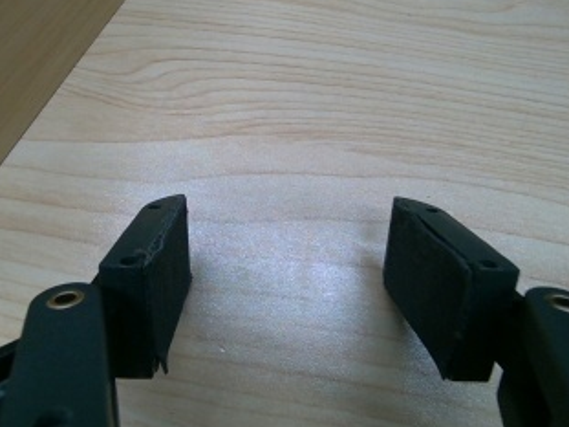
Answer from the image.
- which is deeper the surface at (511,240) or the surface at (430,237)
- the surface at (511,240)
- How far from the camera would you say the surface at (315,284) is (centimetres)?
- 10.7 cm
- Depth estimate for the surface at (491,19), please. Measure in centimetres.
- 16.9 cm
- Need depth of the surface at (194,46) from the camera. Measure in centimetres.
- 15.1 cm
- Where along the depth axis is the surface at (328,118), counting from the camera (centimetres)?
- 13.6 cm
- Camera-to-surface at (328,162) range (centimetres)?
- 12.7 cm
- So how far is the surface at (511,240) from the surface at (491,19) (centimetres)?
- 10.4 cm
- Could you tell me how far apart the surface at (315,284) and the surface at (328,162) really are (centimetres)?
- 4.1 cm
